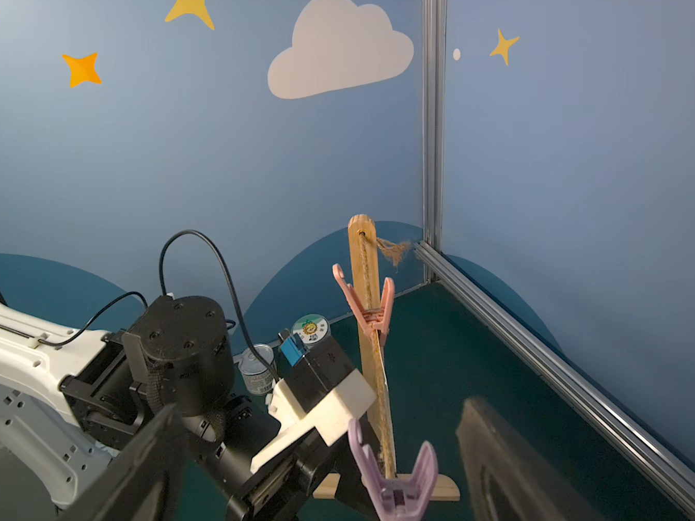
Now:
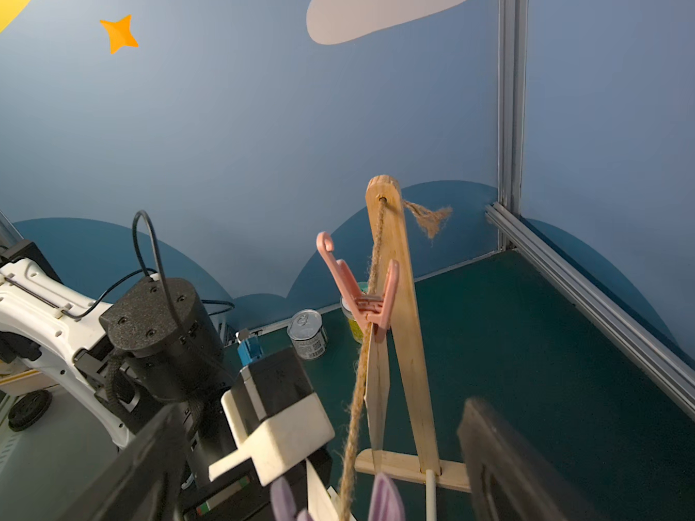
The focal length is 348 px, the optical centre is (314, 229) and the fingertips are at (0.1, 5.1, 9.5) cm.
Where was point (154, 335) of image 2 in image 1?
[192, 347]
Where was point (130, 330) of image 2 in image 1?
[165, 343]
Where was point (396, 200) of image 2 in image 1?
[373, 234]
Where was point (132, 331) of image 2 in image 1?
[168, 344]
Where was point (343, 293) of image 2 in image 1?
[353, 307]
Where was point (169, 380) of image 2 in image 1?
[189, 396]
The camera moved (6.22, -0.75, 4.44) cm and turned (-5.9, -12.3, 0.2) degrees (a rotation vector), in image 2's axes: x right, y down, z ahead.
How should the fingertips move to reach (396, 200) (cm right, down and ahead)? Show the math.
In image 1: (373, 234)
Lens distortion: small
Corrected for the turn = (373, 234) rotated by (5.9, 12.3, -0.2) degrees = (454, 197)
Parallax in x = 454 - 396 = 58 px
Pixels from centre = 454 - 314 = 140 px
Depth = (focal length · move right - pixels from centre · move ahead) / parallax = (348 · 6.22 - 140 · 4.44) / 58 = (2164.56 - 621.6) / 58 = 1542.96 / 58 = 26.6 cm
Right of the camera ≈ 6.3 cm
Down from the camera ≈ -2.0 cm
From the fingertips = (right, down, depth) - fingertips = (6.3, -2.0, 26.6) - (0.1, 5.1, 9.5) = (6.2, -7.1, 17.1) cm
Would closing now pinch that exact spot? no
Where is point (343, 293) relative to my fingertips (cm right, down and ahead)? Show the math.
In image 1: (353, 307)
Lens distortion: small
Corrected for the turn = (353, 307) rotated by (5.9, 12.3, -0.2) degrees = (431, 273)
Parallax in x = 431 - 343 = 88 px
Pixels from centre = 431 - 314 = 117 px
Depth = (focal length · move right - pixels from centre · move ahead) / parallax = (348 · 6.22 - 117 · 4.44) / 88 = (2164.56 - 519.48) / 88 = 1645.08 / 88 = 18.7 cm
Right of the camera ≈ 1.5 cm
Down from the camera ≈ 3.2 cm
From the fingertips = (right, down, depth) - fingertips = (1.5, 3.2, 18.7) - (0.1, 5.1, 9.5) = (1.4, -1.9, 9.2) cm
Would closing now pinch that exact spot? no
